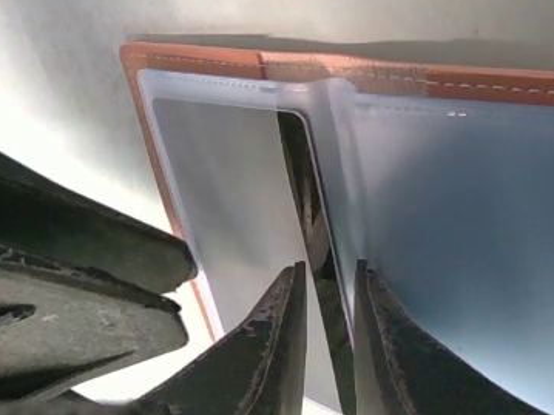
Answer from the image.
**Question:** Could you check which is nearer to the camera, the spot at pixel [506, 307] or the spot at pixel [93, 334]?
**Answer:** spot at pixel [506, 307]

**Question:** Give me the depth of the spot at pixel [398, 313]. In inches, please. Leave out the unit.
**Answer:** 4.3

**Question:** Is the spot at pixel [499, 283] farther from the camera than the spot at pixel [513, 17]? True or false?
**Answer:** true

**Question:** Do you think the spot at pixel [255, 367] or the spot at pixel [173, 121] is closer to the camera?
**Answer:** spot at pixel [255, 367]

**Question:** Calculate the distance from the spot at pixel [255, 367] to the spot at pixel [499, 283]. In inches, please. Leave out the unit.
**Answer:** 2.3

